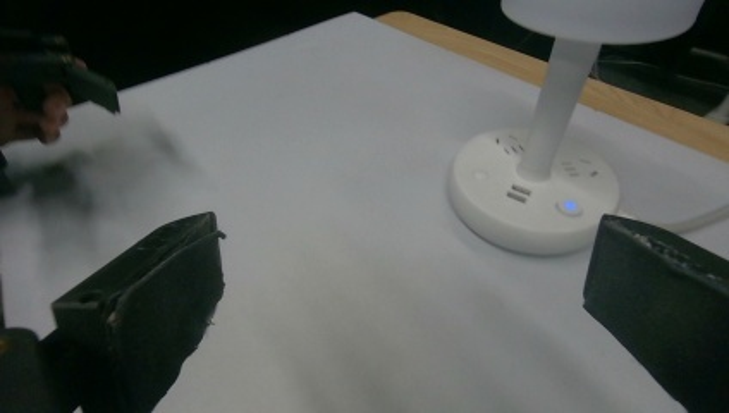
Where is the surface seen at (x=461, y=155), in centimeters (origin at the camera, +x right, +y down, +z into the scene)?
(7.6, -3.9, 29.2)

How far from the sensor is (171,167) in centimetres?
34.9

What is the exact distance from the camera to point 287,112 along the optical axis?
40.4 centimetres

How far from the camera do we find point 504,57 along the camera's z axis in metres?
0.493

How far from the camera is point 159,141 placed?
379 mm

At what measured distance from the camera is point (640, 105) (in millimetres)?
413

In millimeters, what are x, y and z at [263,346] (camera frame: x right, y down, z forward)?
(-60, 85, 225)

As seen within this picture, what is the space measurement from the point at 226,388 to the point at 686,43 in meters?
1.950

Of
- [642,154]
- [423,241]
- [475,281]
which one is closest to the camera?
[475,281]

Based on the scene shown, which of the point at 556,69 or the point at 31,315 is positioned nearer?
the point at 556,69

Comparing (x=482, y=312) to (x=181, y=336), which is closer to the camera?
(x=181, y=336)

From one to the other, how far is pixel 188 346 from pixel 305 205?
0.234 metres

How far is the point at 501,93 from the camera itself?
0.406 metres

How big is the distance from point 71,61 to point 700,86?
6.390 ft

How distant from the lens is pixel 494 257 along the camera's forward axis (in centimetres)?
25.9

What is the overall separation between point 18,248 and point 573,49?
41.0cm

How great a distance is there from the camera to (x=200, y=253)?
0.077 meters

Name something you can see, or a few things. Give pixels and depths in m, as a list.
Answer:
- small lit blue button [569,207]: 0.245 m
